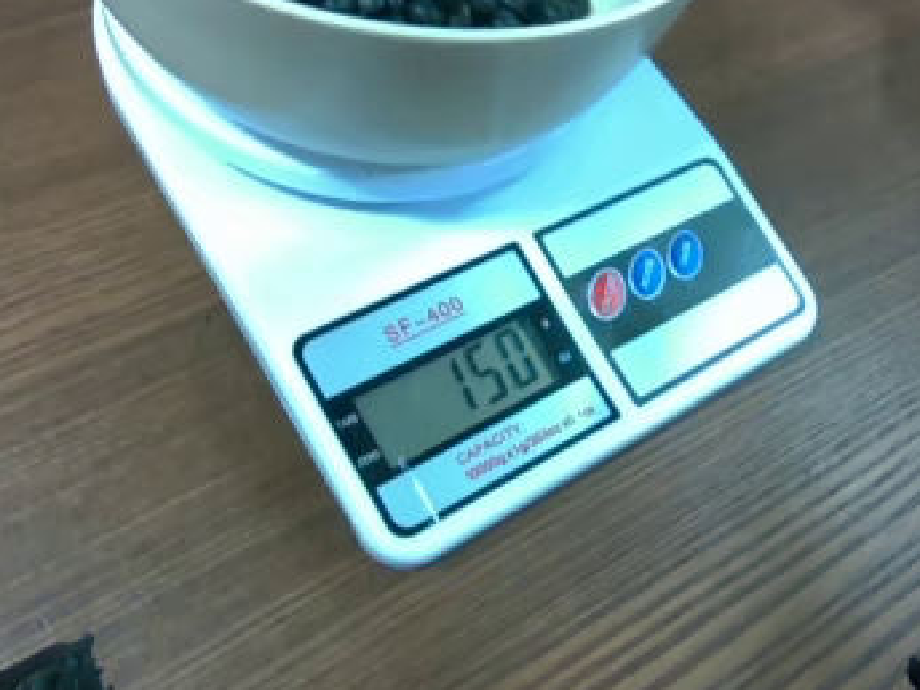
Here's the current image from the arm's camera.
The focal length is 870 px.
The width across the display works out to 2 cm.
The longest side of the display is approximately 5 cm.
